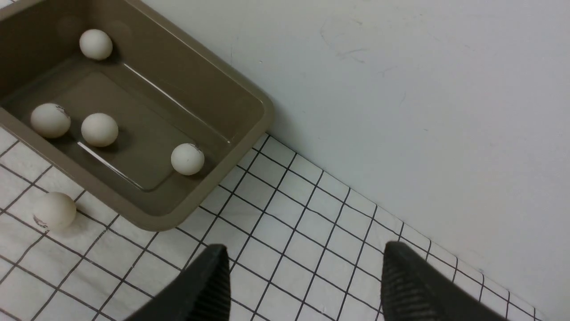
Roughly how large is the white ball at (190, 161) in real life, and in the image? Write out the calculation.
Real size ~ 3.9 cm
Endpoints: (173, 149), (200, 168)
Size in pixels = sqrt((200 - 173)**2 + (168 - 149)**2) = 33 px
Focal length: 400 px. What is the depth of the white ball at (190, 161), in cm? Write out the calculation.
Distance from the camera = focal length * real size / size in pixels = 400 * 3.9 / 33 = 47.3 cm
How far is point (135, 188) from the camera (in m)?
0.48
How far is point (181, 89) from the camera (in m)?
0.55
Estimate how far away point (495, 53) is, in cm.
37.5
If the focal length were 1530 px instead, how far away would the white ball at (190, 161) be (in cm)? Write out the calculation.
Distance from the camera = focal length * real size / size in pixels = 1530 * 3.9 / 33 = 180.8 cm
